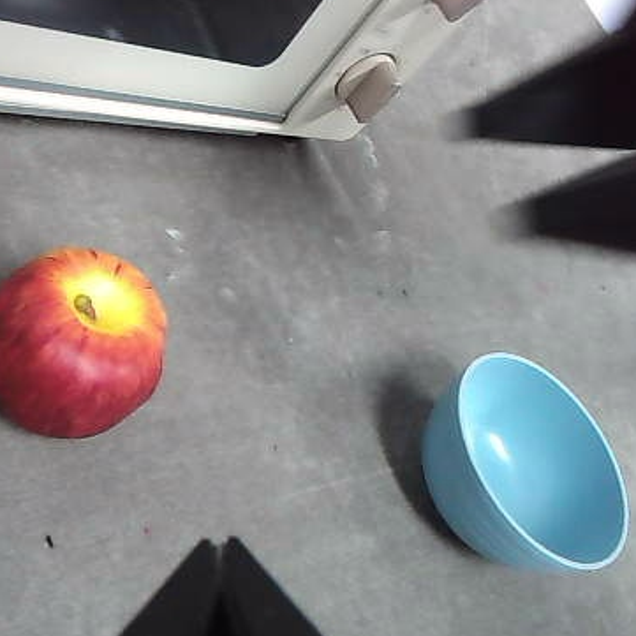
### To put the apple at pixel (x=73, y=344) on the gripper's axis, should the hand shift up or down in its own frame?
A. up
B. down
B

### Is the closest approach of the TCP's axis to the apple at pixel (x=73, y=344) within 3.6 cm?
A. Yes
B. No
B

